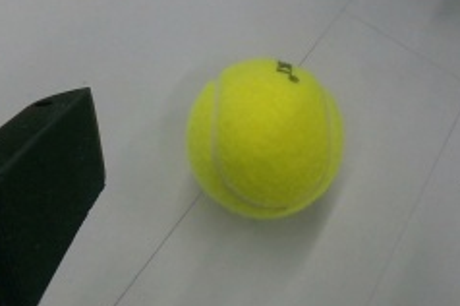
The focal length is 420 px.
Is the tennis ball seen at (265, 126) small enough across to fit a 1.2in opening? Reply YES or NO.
NO.
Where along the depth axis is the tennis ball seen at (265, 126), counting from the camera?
Roughly 150mm from the viewpoint.
